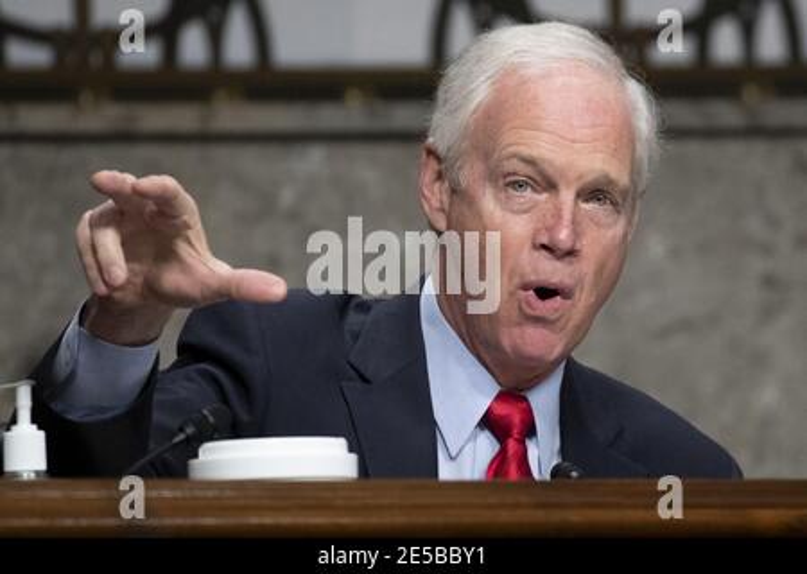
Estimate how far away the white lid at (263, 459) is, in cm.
419.9
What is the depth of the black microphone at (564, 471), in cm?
452.7
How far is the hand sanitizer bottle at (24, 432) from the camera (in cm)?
435.5
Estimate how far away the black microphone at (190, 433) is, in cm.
453.1
